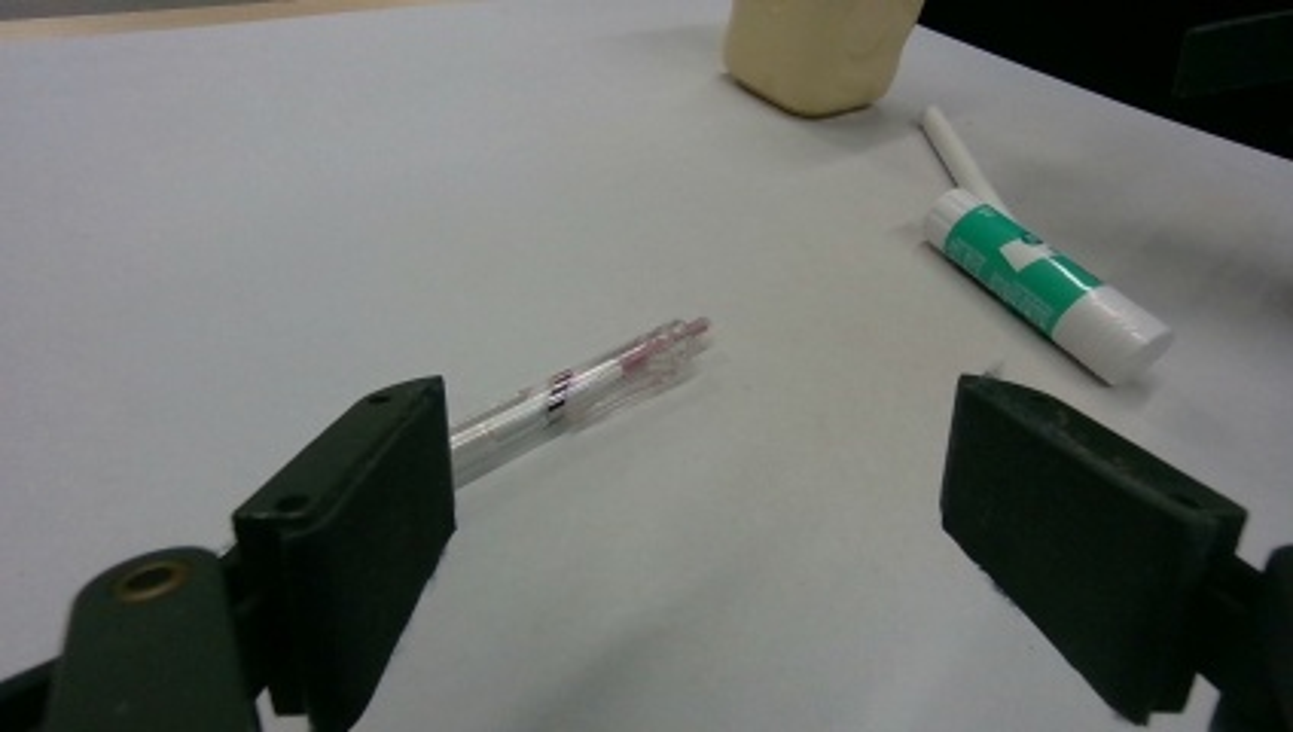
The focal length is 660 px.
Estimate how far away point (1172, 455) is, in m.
0.212
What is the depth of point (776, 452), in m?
0.190
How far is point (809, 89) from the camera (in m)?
0.366
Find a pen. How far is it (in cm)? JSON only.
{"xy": [638, 367], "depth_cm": 20.7}
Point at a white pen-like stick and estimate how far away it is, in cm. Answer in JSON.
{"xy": [952, 154], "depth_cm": 34.9}
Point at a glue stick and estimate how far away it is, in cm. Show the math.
Position in the image: (1074, 309)
Edges: (934, 212), (1148, 362)
Span in the image = sqrt((1148 - 934)**2 + (362 - 212)**2) = 261 px
True span ~ 9.5 cm
Distance from the camera = focal length * true span / span in the image = 660 * 9.5 / 261 = 24.0 cm
